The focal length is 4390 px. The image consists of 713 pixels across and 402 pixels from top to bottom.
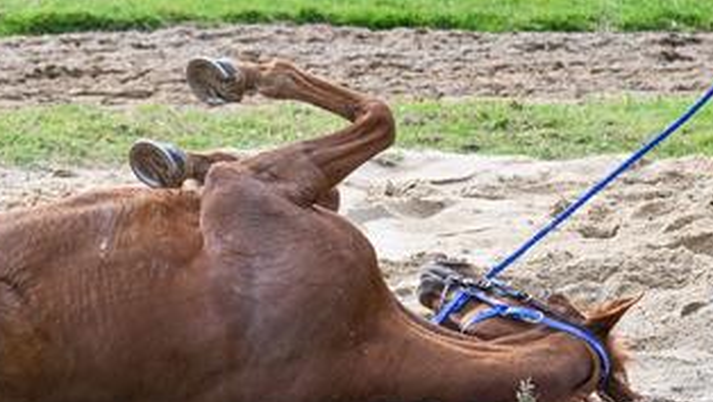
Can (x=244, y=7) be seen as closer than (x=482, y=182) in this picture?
No

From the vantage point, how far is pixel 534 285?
1623cm

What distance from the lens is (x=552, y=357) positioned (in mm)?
13142

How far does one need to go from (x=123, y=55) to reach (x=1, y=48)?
36.3 inches

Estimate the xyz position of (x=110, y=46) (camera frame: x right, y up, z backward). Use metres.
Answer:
(-1.39, 0.87, -24.79)

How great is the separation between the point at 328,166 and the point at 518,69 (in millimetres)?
10441

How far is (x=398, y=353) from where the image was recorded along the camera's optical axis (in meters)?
12.8

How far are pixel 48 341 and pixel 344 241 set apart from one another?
1060mm

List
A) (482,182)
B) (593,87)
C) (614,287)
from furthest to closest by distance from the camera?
(593,87) > (482,182) > (614,287)

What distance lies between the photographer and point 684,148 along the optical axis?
2008cm

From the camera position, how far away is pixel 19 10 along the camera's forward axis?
2645cm

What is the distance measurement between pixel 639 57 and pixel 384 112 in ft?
34.1

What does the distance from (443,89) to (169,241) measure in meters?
10.1

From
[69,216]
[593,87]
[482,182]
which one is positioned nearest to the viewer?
[69,216]

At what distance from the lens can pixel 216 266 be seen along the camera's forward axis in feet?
41.2

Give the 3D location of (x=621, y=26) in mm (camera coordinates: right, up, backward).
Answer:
(1539, 1017, -25536)

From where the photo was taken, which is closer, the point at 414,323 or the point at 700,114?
the point at 414,323

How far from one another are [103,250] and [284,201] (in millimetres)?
639

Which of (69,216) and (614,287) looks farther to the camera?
(614,287)

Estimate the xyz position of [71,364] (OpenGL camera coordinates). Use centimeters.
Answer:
(-80, -46, -1235)

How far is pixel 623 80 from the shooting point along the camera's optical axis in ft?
75.6

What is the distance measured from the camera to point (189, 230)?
12879 mm

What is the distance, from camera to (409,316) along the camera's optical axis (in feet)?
43.5
